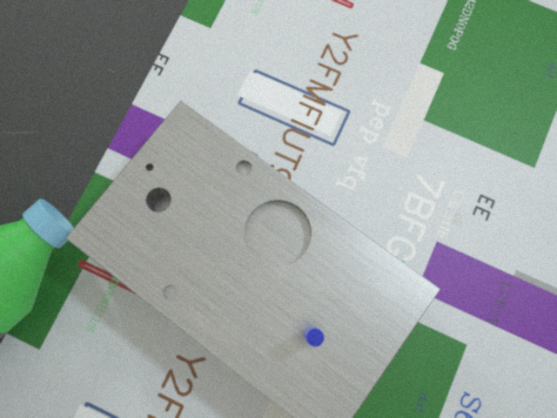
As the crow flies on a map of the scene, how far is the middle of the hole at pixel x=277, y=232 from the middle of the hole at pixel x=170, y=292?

about 7 centimetres

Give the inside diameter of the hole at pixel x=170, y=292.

about 1 centimetre

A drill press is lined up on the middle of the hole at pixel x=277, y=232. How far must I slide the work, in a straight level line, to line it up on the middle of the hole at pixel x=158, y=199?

about 7 centimetres

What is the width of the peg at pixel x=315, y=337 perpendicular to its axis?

about 1 centimetre

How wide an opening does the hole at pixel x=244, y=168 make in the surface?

about 1 centimetre

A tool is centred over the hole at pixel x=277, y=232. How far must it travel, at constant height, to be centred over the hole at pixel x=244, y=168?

about 4 centimetres

